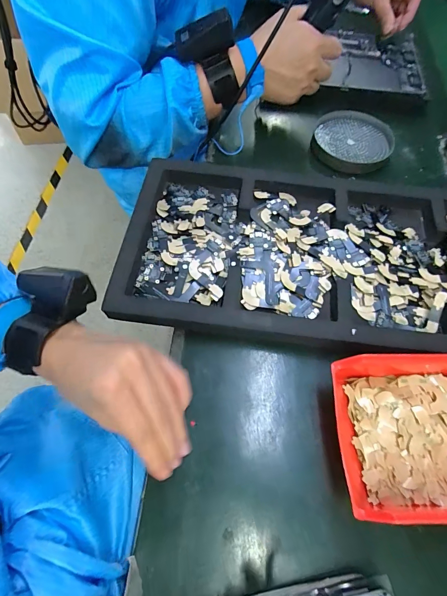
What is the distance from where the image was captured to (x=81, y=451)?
395 mm

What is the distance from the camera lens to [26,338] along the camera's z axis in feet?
0.92

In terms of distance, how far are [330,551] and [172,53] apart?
1.802ft

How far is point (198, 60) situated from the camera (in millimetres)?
409

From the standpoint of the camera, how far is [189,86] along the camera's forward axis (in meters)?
0.41

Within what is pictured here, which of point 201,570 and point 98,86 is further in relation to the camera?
point 98,86

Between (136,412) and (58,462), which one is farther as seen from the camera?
(58,462)

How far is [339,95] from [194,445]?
1.754ft

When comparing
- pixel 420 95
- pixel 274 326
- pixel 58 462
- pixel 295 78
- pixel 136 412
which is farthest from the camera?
pixel 420 95

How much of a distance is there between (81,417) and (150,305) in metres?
0.22

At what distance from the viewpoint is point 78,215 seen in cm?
140.5

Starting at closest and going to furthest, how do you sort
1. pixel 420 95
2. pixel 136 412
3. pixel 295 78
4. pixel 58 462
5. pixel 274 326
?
1. pixel 136 412
2. pixel 274 326
3. pixel 58 462
4. pixel 295 78
5. pixel 420 95

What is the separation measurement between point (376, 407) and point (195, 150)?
1.371 feet

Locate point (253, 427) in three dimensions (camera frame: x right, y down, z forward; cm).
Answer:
(2.8, 12.1, 30.9)

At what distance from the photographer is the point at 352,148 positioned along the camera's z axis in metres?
0.48

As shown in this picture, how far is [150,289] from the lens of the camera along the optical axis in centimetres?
36.2

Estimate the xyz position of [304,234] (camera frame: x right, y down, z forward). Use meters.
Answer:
(0.096, -0.075, 0.391)

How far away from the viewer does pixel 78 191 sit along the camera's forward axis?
1.38 metres

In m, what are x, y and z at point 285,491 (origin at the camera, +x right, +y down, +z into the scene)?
(0.054, 0.168, 0.286)

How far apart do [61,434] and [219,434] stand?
9.09 inches

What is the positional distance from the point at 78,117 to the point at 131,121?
63mm

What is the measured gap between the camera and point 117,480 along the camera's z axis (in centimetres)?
38.1

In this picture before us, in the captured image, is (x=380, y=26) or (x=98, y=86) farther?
(x=380, y=26)
